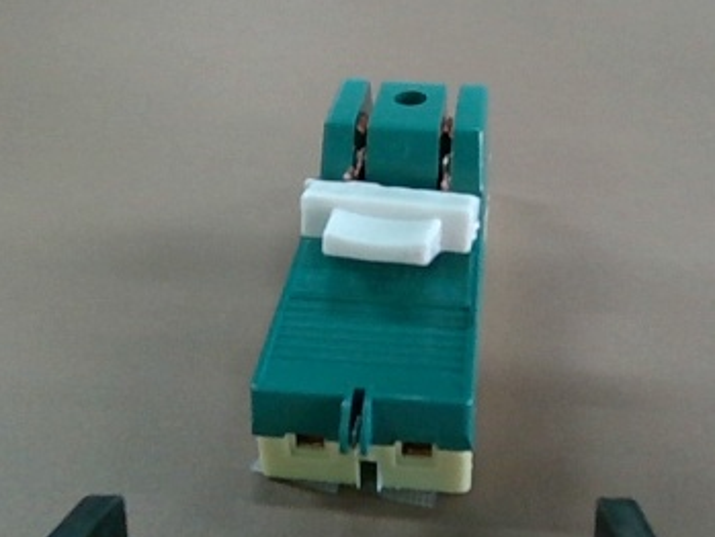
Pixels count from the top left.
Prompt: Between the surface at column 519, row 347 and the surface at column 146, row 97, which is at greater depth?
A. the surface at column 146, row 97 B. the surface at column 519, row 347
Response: A

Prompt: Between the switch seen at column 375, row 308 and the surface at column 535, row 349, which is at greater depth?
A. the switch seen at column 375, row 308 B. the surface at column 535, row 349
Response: B

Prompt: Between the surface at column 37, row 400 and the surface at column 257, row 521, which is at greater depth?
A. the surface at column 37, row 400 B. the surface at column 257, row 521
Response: A

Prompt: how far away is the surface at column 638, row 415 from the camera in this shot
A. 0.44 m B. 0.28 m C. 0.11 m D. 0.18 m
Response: D

